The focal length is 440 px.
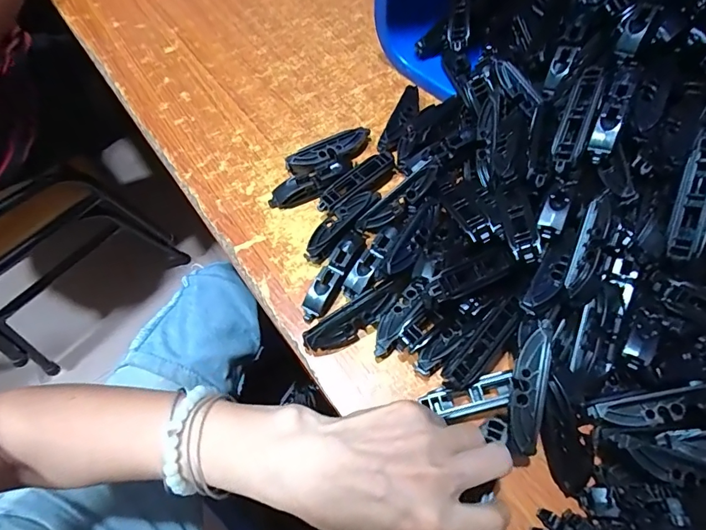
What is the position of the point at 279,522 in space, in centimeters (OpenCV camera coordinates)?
(-9.9, 34.6, 59.2)

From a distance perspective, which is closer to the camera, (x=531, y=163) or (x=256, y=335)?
(x=531, y=163)

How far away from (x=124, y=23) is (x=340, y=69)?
0.809ft

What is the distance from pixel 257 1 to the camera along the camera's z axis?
50.3 cm

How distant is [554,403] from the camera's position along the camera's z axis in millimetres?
271

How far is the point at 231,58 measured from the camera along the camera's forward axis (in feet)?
1.499

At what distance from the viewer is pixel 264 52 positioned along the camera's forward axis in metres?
0.466

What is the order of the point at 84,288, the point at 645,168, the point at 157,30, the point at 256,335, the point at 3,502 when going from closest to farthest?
1. the point at 645,168
2. the point at 3,502
3. the point at 157,30
4. the point at 256,335
5. the point at 84,288

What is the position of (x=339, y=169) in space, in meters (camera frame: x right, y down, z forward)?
(-0.012, -0.081, 0.374)

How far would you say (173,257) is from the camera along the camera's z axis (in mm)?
974

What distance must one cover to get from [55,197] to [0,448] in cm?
53.0

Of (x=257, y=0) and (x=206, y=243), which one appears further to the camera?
(x=206, y=243)

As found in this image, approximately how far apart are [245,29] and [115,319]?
74.8 centimetres

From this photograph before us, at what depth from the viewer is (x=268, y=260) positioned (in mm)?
357

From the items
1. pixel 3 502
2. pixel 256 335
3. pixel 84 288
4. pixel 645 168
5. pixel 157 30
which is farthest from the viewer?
pixel 84 288

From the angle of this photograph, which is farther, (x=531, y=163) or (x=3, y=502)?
(x=3, y=502)

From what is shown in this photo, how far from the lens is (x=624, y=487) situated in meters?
0.263

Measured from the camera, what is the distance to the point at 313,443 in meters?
0.236

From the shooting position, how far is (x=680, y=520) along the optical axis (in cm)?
24.2

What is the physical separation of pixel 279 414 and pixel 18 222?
0.649 metres

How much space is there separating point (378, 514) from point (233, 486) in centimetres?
8.2

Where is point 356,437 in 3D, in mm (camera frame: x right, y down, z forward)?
(2, 92, 236)

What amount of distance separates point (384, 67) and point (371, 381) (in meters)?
0.318
